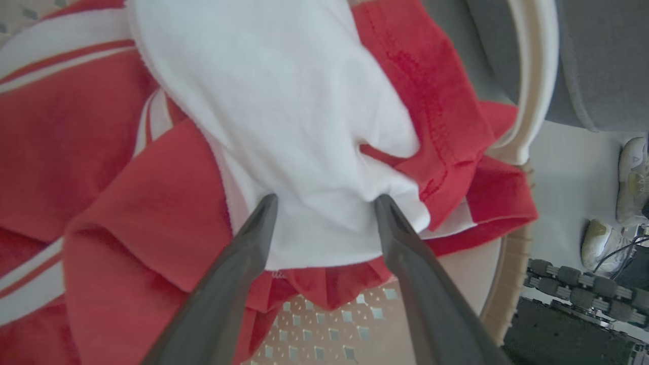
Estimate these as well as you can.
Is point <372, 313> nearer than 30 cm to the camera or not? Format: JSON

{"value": true}

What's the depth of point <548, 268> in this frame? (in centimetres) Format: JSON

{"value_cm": 30}

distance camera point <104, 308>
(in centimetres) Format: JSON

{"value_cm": 8}

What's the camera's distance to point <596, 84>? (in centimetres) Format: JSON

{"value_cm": 19}

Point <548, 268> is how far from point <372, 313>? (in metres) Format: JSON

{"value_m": 0.31}

